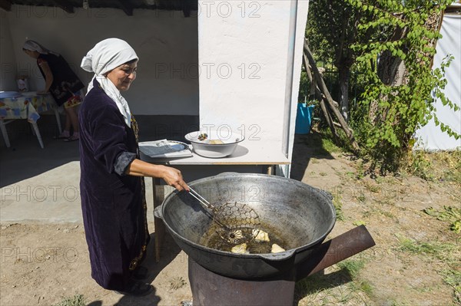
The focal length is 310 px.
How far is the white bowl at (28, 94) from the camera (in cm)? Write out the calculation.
Opposite edges: (21, 95), (36, 93)
Real span ≈ 27.3 cm
Span in the image = √((36 − 21)² + (95 − 93)²) = 15 px
Distance from the camera = focal length × real span / span in the image = 310 × 27.3 / 15 = 564.2 cm
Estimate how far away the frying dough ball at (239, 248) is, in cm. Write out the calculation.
Opposite edges: (231, 248), (246, 248)
Real span ≈ 9.1 cm
Span in the image = 246 − 231 = 15 px
Distance from the camera = focal length × real span / span in the image = 310 × 9.1 / 15 = 188.1 cm
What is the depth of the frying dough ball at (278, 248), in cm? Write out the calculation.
Opposite edges: (270, 250), (285, 250)
Real span ≈ 8.5 cm
Span in the image = 285 − 270 = 15 px
Distance from the camera = focal length × real span / span in the image = 310 × 8.5 / 15 = 175.7 cm
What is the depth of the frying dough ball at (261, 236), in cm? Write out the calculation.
Opposite edges: (252, 235), (268, 235)
Real span ≈ 10.4 cm
Span in the image = 268 − 252 = 16 px
Distance from the camera = focal length × real span / span in the image = 310 × 10.4 / 16 = 201.5 cm
